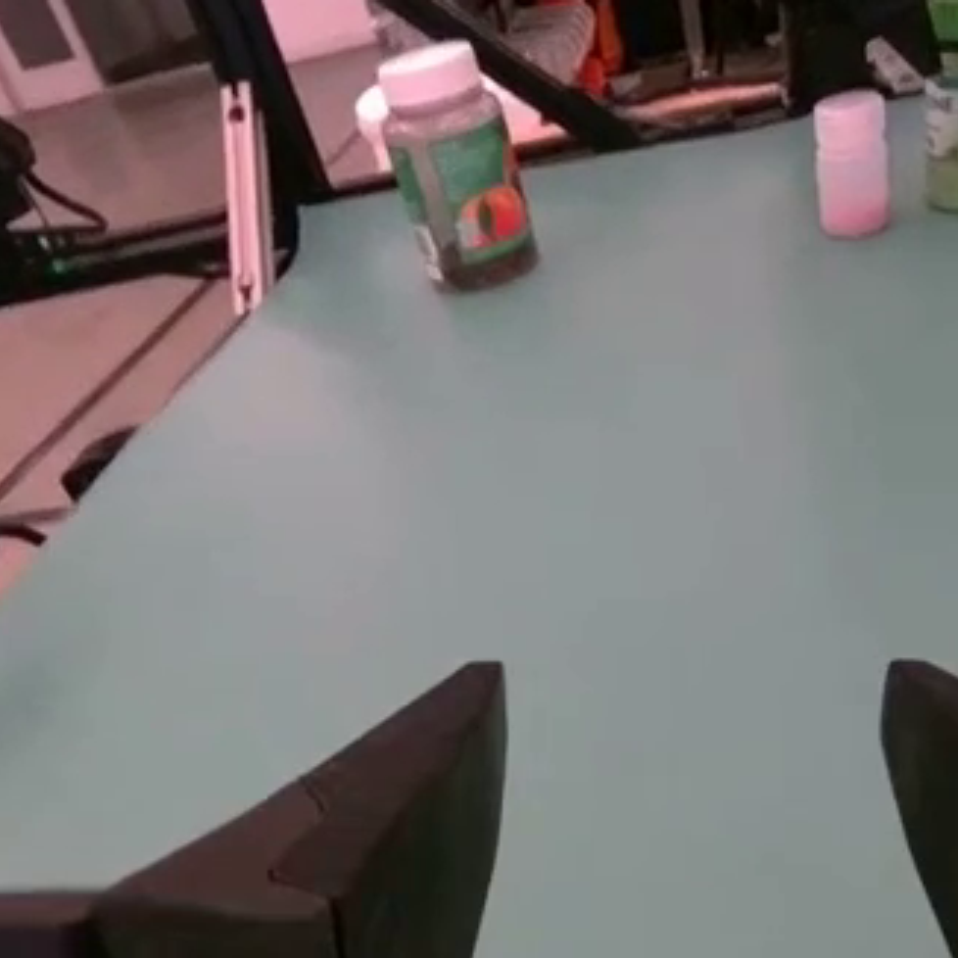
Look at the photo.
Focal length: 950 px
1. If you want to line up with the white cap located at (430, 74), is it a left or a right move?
Left
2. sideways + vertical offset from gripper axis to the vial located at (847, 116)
103 millimeters right, 83 millimeters up
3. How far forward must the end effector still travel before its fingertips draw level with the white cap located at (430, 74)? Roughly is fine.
420 millimeters
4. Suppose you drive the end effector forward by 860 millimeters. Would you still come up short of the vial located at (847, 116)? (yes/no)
No
